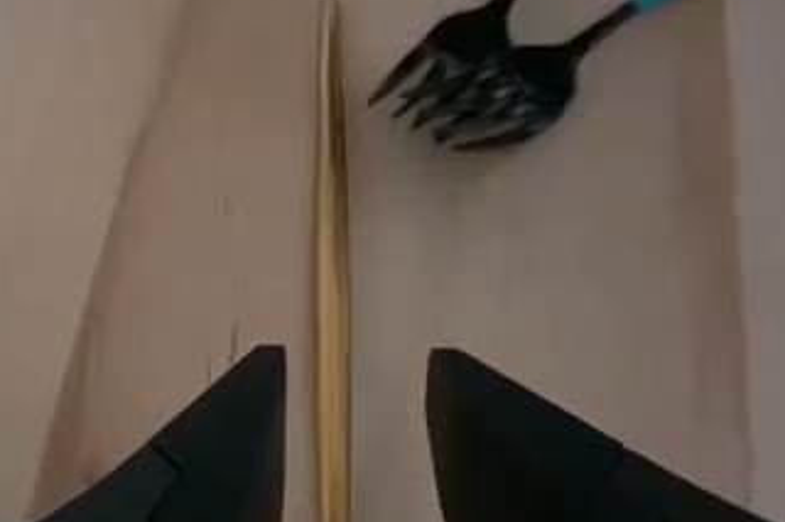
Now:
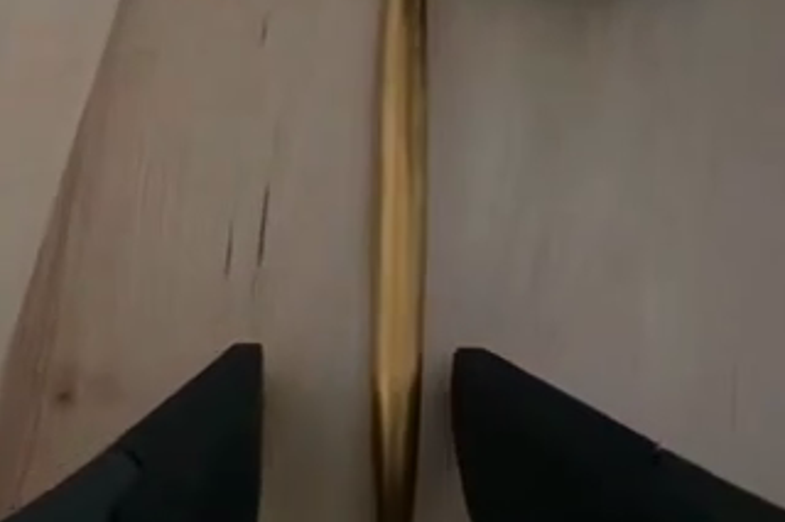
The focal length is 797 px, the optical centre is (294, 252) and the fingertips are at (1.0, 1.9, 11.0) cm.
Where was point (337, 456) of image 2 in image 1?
out of view
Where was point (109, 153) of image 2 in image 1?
[117, 296]
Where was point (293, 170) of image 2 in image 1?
[253, 310]
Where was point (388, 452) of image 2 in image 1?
out of view
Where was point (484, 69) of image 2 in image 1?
[386, 244]
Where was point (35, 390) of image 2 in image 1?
[65, 476]
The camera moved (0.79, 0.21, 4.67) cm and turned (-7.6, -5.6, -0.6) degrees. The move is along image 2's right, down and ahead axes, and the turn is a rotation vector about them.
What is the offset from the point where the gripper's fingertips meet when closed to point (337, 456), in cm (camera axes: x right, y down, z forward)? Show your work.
In image 1: out of view, so can't triangulate
Depth by eye ~ 11.0 cm
Right of the camera = (x - centre x) * depth / focal length = (337 - 294) * 11.0 / 797 = 0.6 cm
Down from the camera = (y - centre y) * depth / focal length = (456 - 252) * 11.0 / 797 = 2.8 cm
From the fingertips = (right, down, depth) - fingertips = (0.6, 2.8, 11.0) - (1.0, 1.9, 11.0) = (-0.4, 0.9, 0.0) cm
Between the fingers? yes
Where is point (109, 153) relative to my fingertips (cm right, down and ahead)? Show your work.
In image 1: (117, 296)
Lens distortion: small
Without the rotation = (117, 296) rotated by (7.6, 5.6, 0.6) degrees = (197, 189)
Shift in x = 197 - 109 = 88 px
Pixels from centre = 197 - 294 = -97 px
Depth = (focal length * move right - pixels from centre * move ahead) / shift = (797 * 0.79 - (-97) * 4.67) / 88 = (629.63 - (-452.99)) / 88 = 1082.62 / 88 = 12.3 cm
Right of the camera = (x - centre x) * depth / focal length = (109 - 294) * 12.3 / 797 = -2.9 cm
Down from the camera = (y - centre y) * depth / focal length = (153 - 252) * 12.3 / 797 = -1.5 cm
From the fingertips = (right, down, depth) - fingertips = (-2.9, -1.5, 12.3) - (1.0, 1.9, 11.0) = (-3.9, -3.4, 1.3) cm
Between the fingers? no
